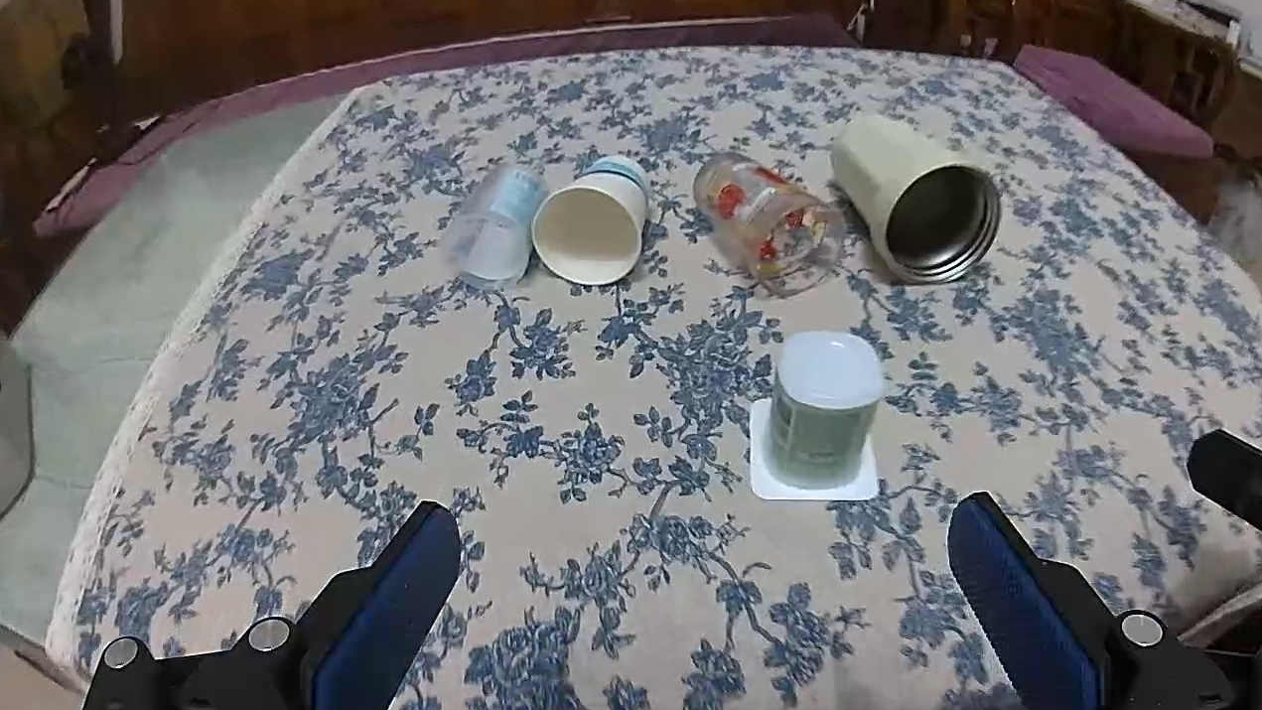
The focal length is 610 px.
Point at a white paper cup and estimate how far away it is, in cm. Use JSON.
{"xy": [594, 233], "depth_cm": 37.8}
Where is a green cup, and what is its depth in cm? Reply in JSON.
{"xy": [824, 422], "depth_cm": 25.2}
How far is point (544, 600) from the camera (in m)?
0.240
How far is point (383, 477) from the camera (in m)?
0.280
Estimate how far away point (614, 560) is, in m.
0.256
